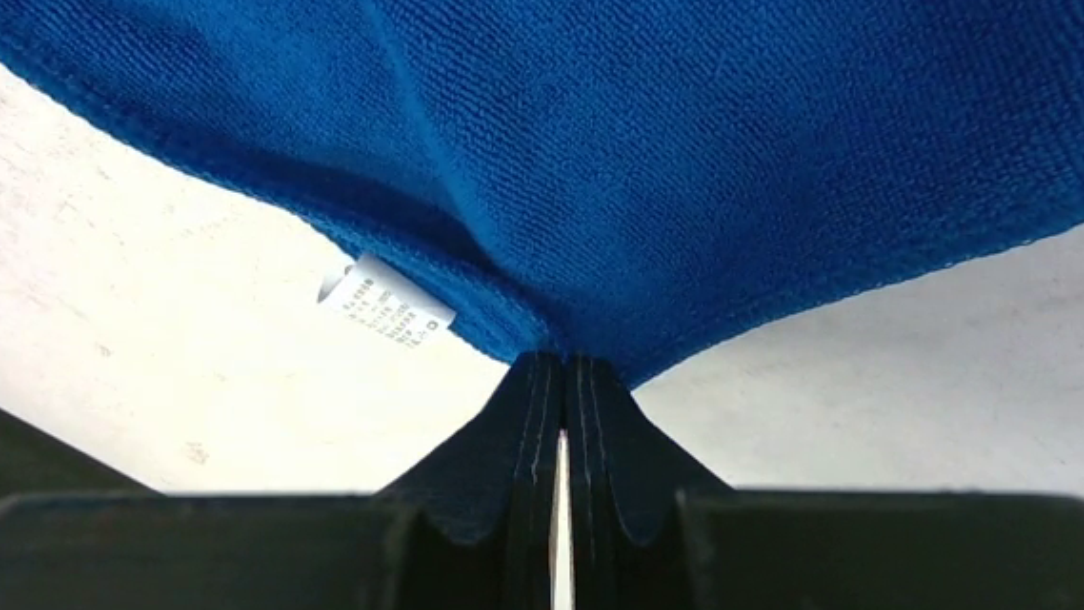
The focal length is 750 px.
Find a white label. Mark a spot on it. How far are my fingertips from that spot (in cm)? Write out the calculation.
Where the fingertips would meet: pixel (550, 361), depth ≈ 14.9 cm
White label: pixel (389, 311), depth ≈ 16.7 cm
Ahead = object depth − fingertip depth = 16.7 − 14.9 = 1.8 cm
Right of the fingertips ≈ -3.6 cm
Down from the fingertips ≈ -0.9 cm
Straight-line distance = √(ahead² + right² + down²) = √(1.8² + (-3.6)² + (-0.9)²) = 4.1 cm
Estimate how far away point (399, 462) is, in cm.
23.7
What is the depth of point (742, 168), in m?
0.122
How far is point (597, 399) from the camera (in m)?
0.114
